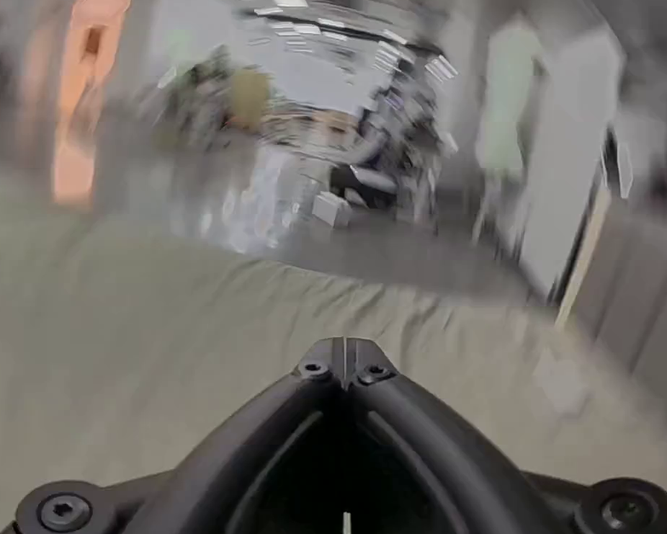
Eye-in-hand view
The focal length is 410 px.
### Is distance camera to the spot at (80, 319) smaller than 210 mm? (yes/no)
No

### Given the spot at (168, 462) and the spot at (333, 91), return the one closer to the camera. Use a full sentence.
Between the spot at (168, 462) and the spot at (333, 91), the one that comes first in depth is the spot at (168, 462).

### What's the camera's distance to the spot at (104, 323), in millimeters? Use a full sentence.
Looking through the camera, the spot at (104, 323) is about 551 mm away.

